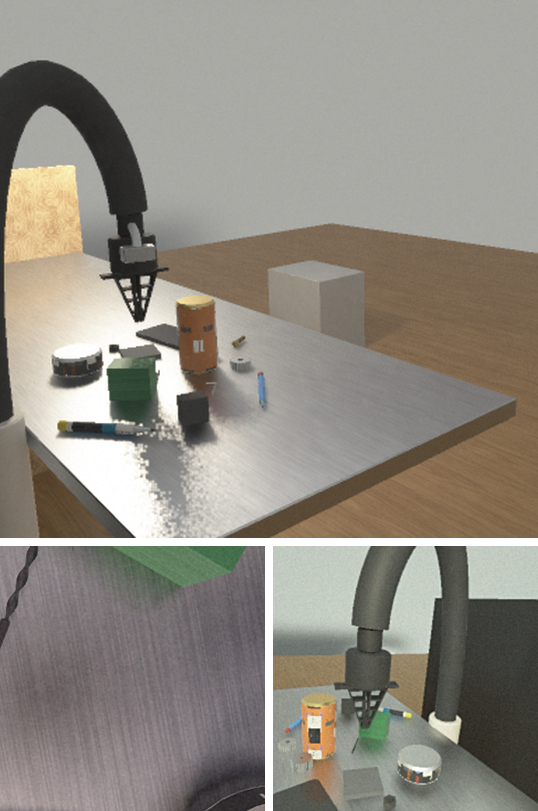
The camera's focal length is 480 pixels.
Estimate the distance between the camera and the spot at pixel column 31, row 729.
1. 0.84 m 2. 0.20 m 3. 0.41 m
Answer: 2. 0.20 m
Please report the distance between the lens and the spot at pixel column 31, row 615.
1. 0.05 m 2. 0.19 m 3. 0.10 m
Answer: 2. 0.19 m
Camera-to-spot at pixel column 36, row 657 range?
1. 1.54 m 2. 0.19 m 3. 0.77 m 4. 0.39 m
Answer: 2. 0.19 m
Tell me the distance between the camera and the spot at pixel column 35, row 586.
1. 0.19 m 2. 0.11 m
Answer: 1. 0.19 m
